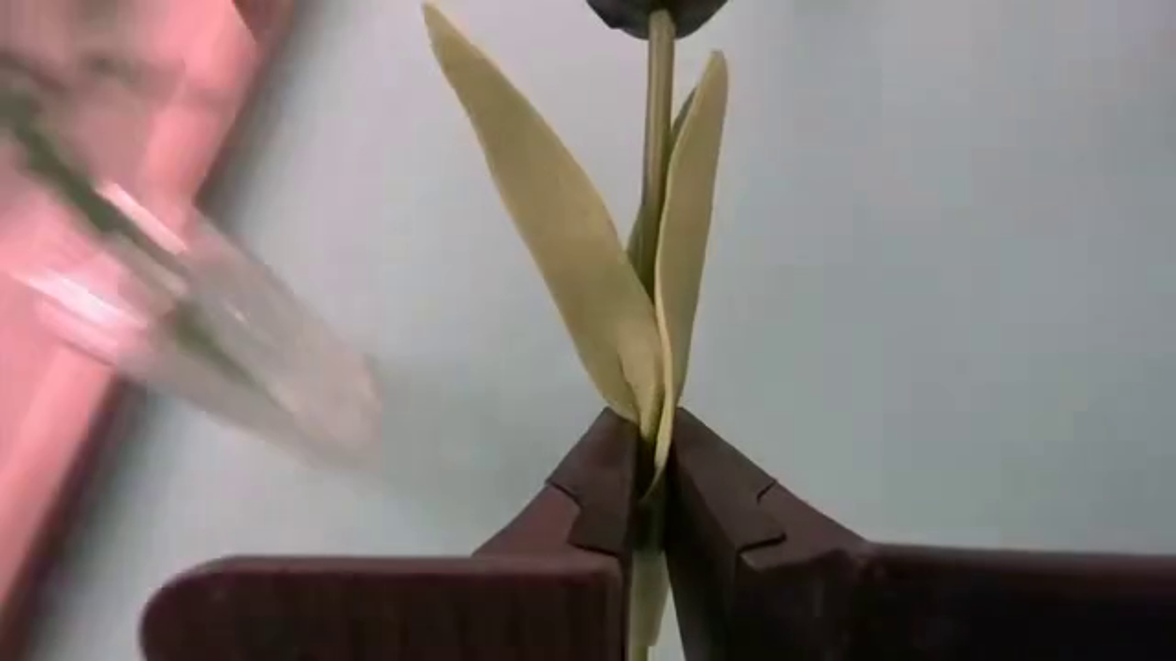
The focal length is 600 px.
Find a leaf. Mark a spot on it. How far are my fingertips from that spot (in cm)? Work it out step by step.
Where the fingertips would meet: pixel (647, 439), depth ~ 11.0 cm
Leaf: pixel (554, 201), depth ~ 9.9 cm
Ahead = object depth - fingertip depth = 9.9 - 11.0 = -1.1 cm
Right of the fingertips ~ -1.6 cm
Down from the fingertips ~ -4.1 cm
Total distance = sqrt(ahead**2 + right**2 + down**2) = sqrt((-1.1)**2 + (-1.6)**2 + (-4.1)**2) = 4.5 cm
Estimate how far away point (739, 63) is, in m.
0.33
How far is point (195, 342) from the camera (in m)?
0.18
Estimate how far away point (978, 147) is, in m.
0.30
